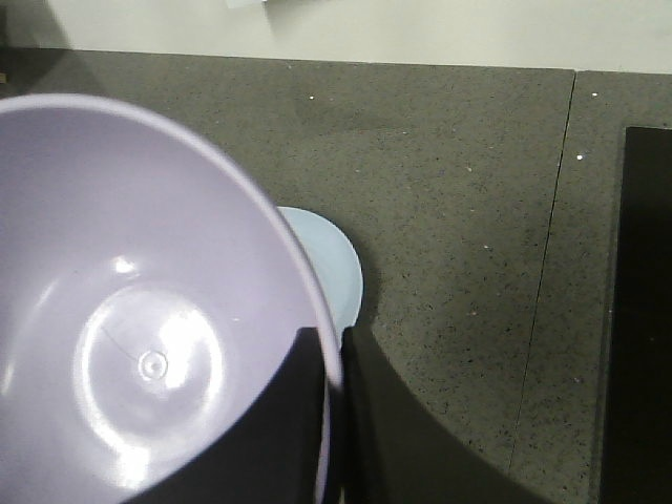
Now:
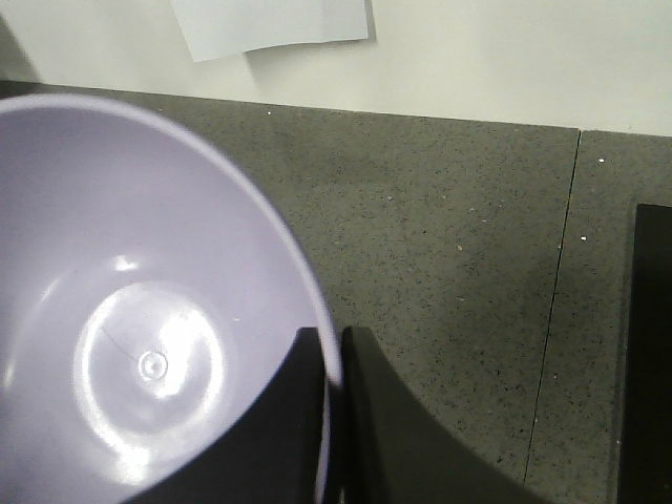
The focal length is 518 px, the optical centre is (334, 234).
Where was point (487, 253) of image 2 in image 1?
[494, 173]
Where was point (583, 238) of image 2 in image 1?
[579, 157]
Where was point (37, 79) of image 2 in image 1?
[66, 45]
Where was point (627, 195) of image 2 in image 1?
[617, 121]
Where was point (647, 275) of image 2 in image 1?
[635, 183]
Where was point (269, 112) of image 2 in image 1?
[289, 66]
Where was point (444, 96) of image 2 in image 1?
[453, 43]
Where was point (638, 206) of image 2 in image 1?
[628, 129]
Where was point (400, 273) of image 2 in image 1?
[417, 192]
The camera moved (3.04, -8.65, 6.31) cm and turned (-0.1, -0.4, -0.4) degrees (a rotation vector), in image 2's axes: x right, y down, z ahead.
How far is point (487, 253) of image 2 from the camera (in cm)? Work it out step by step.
Same point in image 1: (494, 173)
Lens distortion: small
With the camera's turn undone = (494, 173) rotated by (0.1, 0.4, 0.4) degrees = (498, 173)
Parallax in y = 173 - 253 = -80 px
Pixels from centre = 173 - 234 = -61 px
Depth = (focal length · move down - pixels from centre · move ahead) / parallax = (518 · (-8.65) - (-61) · 6.31) / (-80) = (-4480.7 - (-384.91)) / (-80) = -4095.79 / (-80) = 51.2 cm
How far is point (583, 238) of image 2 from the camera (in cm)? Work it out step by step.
Same point in image 1: (579, 157)
Lens distortion: small
With the camera's turn undone = (579, 157) rotated by (0.1, 0.4, 0.4) degrees = (584, 158)
Parallax in y = 158 - 238 = -80 px
Pixels from centre = 158 - 234 = -76 px
Depth = (focal length · move down - pixels from centre · move ahead) / parallax = (518 · (-8.65) - (-76) · 6.31) / (-80) = (-4480.7 - (-479.56)) / (-80) = -4001.14 / (-80) = 50.0 cm
